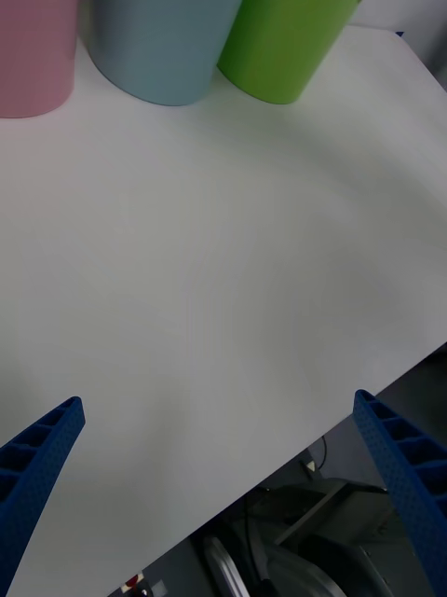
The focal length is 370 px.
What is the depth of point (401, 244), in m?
0.502
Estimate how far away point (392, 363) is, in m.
0.403
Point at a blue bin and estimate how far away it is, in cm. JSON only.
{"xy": [167, 52], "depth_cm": 37.6}
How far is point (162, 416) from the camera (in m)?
0.286
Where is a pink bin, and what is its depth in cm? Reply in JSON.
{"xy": [36, 48], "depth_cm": 30.3}
